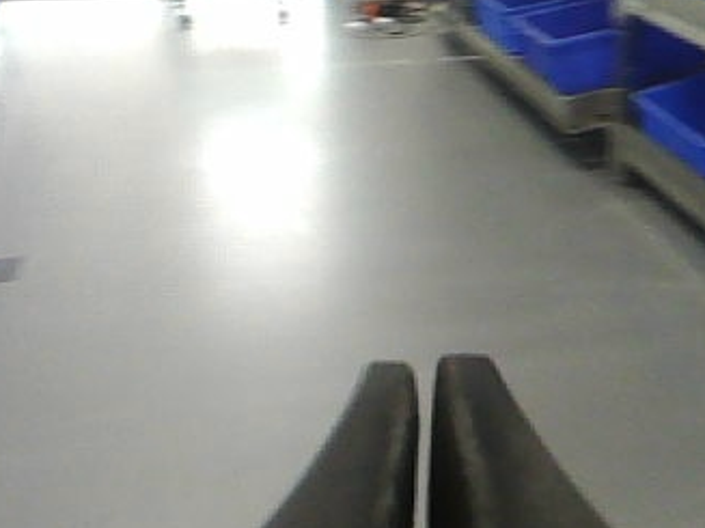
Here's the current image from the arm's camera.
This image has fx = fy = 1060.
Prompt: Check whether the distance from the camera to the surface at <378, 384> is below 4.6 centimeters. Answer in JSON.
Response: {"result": false}

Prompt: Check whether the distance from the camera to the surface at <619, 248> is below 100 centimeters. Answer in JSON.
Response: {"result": false}

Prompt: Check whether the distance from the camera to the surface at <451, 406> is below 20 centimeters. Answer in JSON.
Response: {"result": true}

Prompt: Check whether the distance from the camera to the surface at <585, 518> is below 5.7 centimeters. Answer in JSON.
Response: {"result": false}

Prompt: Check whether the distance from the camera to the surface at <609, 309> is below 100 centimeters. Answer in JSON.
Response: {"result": false}

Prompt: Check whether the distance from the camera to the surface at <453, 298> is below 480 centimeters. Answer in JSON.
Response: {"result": true}

